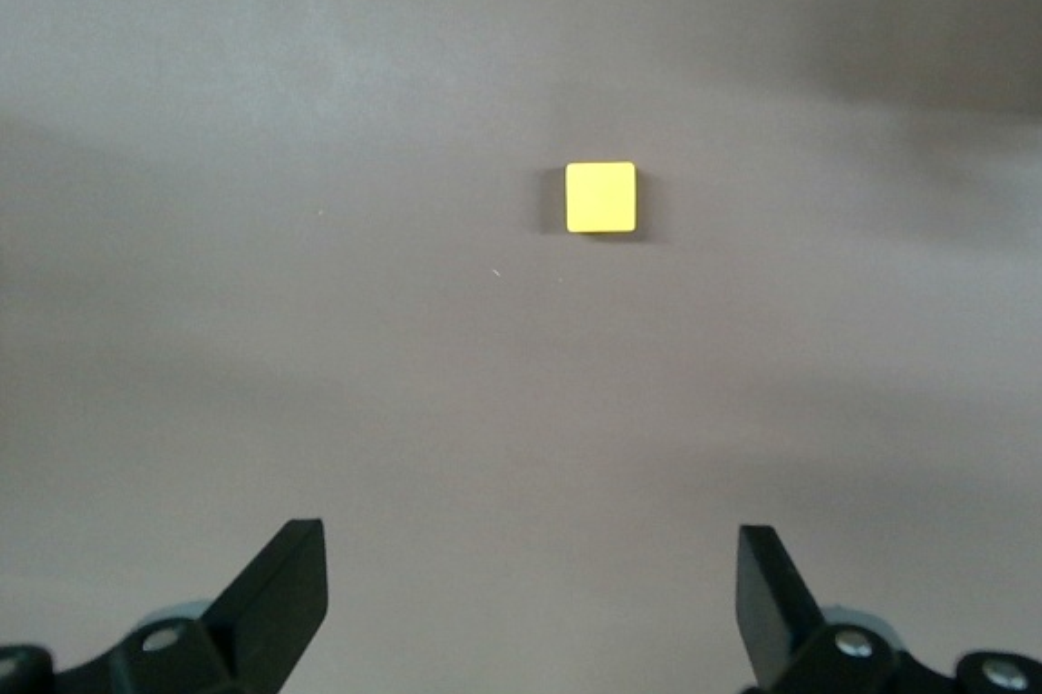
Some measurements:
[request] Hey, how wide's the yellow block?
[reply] 0.050m
